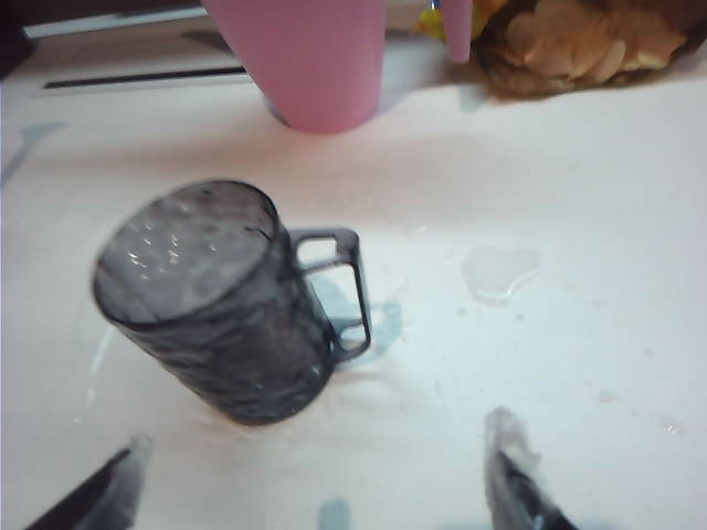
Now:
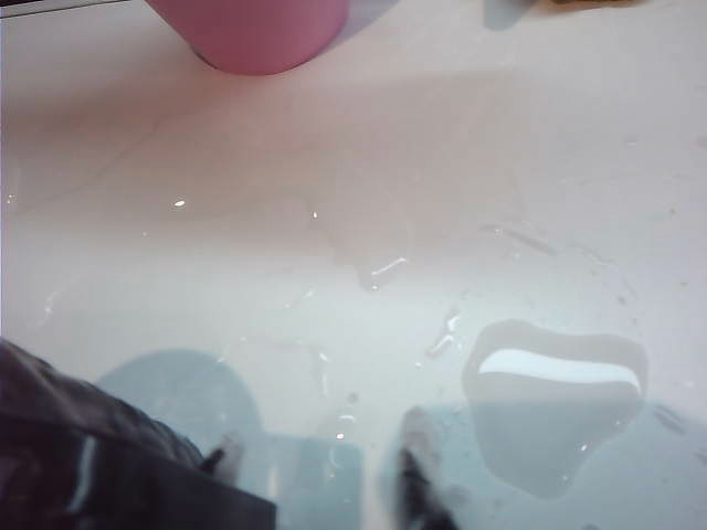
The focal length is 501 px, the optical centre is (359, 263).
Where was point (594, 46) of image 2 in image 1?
[519, 124]
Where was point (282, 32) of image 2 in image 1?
[343, 110]
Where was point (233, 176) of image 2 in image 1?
[317, 190]
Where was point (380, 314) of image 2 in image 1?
[414, 251]
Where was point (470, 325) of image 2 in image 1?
[461, 253]
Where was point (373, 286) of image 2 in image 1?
[409, 240]
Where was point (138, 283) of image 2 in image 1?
hidden
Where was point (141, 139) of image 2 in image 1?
[249, 170]
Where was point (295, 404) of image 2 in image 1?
[374, 293]
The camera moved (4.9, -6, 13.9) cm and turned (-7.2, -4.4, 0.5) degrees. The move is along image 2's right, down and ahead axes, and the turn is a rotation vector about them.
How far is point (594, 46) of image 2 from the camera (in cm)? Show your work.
Same point in image 1: (519, 124)
Lens distortion: small
Corrected for the turn = (519, 124) rotated by (7.2, 4.4, -0.5) degrees = (569, 46)
Disparity in x = 569 − 594 = -25 px
Pixels from centre = 569 − 359 = 210 px
Depth = (focal length × move right − pixels from centre × move ahead) / disparity = (501 × 4.9 − 210 × 13.9) / (-25) = (2454.9 − 2919) / (-25) = -464.1 / (-25) = 18.6 cm
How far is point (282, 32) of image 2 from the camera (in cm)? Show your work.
Same point in image 1: (343, 110)
Lens distortion: small
Corrected for the turn = (343, 110) rotated by (7.2, 4.4, -0.5) degrees = (380, 38)
Disparity in x = 380 − 282 = 98 px
Pixels from centre = 380 − 359 = 21 px
Depth = (focal length × move right − pixels from centre × move ahead) / disparity = (501 × 4.9 − 21 × 13.9) / 98 = (2454.9 − 291.9) / 98 = 2163 / 98 = 22.1 cm
